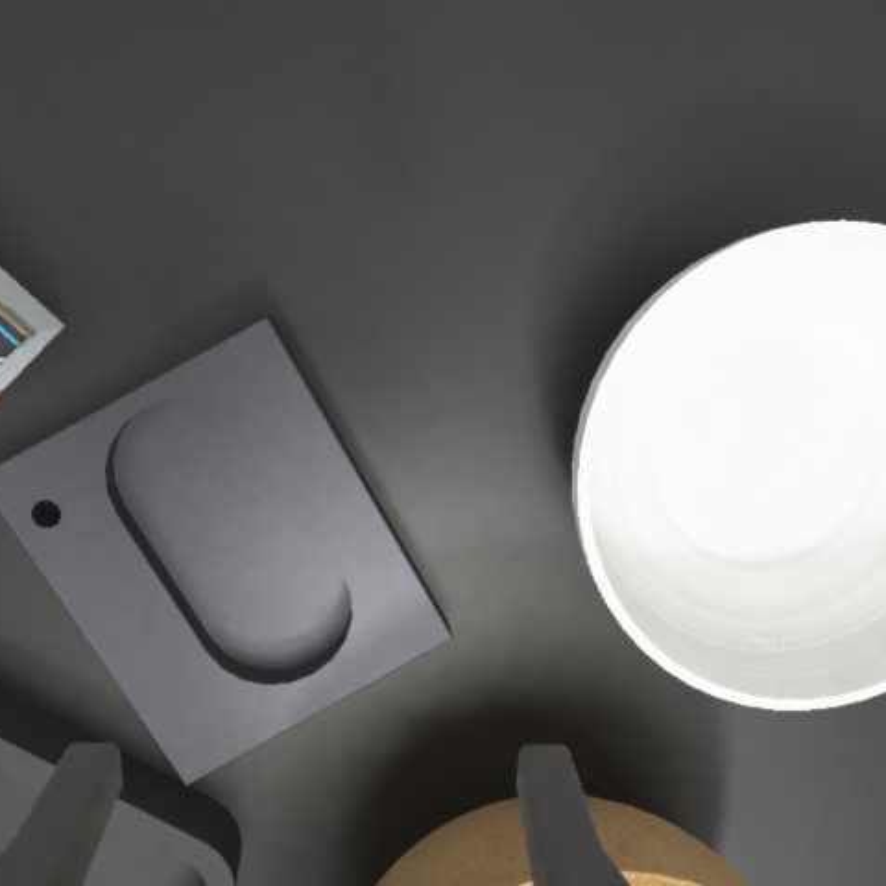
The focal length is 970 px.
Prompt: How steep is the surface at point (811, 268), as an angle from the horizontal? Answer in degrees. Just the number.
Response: 43

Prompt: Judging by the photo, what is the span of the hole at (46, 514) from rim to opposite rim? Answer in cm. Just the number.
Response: 0.8

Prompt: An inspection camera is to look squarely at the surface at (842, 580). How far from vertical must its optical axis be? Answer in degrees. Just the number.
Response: 32

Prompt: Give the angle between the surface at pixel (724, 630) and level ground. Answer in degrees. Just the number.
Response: 42

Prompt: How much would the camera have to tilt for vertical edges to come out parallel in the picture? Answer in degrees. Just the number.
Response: 78

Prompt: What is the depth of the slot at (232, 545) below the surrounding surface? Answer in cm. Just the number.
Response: 1.1

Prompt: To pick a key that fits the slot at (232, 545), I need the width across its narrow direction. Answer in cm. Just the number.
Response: 4.7

